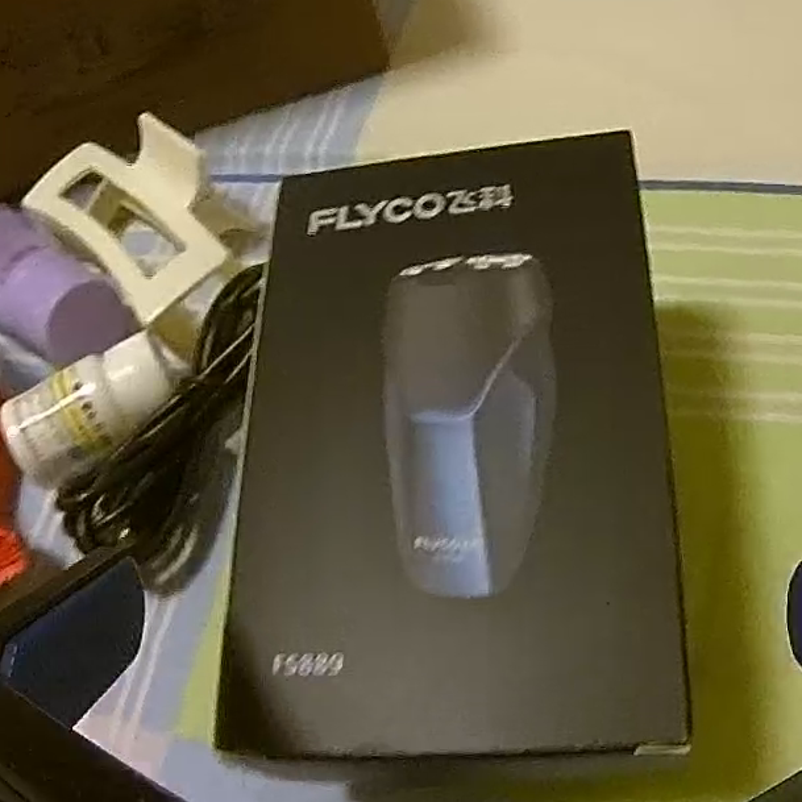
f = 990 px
If the black shaver box at <457, 561> stays put, which way does the white clip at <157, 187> go to reach it, right or left?
Answer: Right
width of the black shaver box at <457, 561> less than 0.04 m? True or false?
Answer: False
versus the black shaver box at <457, 561>, is the white clip farther or closer in camera depth?
Answer: Farther
Relative to the photo, should the black shaver box at <457, 561> be pushed down or up so it arrives at the white clip?
Answer: Up
